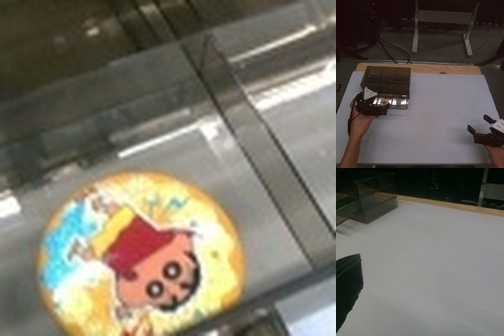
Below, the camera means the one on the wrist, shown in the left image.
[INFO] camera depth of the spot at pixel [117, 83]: 20 cm
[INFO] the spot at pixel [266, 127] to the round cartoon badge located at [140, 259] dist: 8 cm
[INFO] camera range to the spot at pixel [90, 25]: 24 cm
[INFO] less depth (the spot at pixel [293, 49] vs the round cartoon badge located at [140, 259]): The round cartoon badge located at [140, 259]
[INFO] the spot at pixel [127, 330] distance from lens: 15 cm
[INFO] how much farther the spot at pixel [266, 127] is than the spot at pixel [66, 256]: 6 cm
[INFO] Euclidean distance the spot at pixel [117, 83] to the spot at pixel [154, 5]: 6 cm
